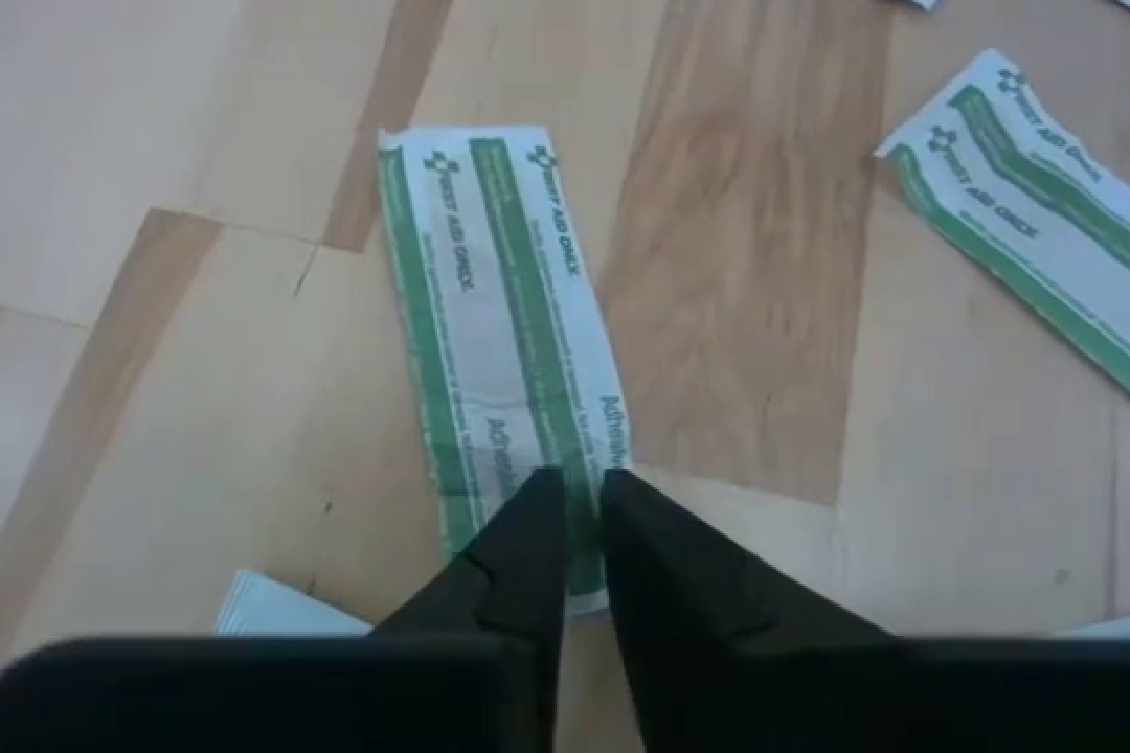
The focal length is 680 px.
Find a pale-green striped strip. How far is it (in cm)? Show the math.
Pixel: (501, 358)
Opposite edges: (417, 385), (611, 349)
Size in pixels = sqrt((611 - 417)^2 + (385 - 349)^2) = 197 px
True size ≈ 3.4 cm
Depth = focal length * true size / size in pixels = 680 * 3.4 / 197 = 11.7 cm
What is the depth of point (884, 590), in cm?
10.0
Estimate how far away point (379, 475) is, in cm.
11.4
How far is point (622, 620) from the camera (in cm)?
9.3
